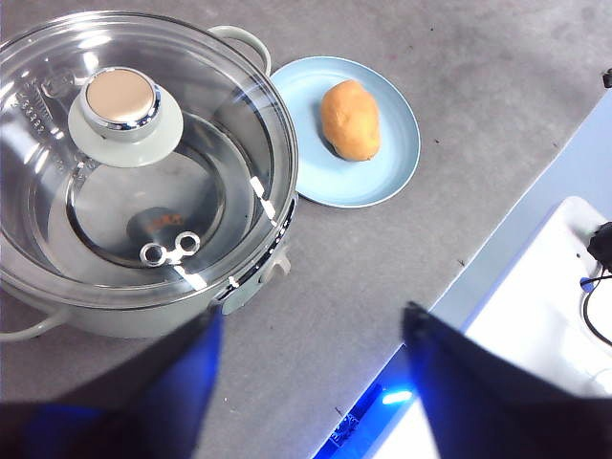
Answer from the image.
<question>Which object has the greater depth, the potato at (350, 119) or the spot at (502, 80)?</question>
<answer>spot at (502, 80)</answer>
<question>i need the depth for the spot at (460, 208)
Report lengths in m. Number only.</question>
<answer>0.530</answer>
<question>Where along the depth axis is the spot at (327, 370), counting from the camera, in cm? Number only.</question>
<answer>43.0</answer>
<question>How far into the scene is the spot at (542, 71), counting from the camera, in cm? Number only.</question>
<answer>64.8</answer>
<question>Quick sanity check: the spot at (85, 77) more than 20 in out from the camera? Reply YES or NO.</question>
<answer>NO</answer>
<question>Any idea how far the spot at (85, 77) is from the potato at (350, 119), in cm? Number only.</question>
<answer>25.3</answer>
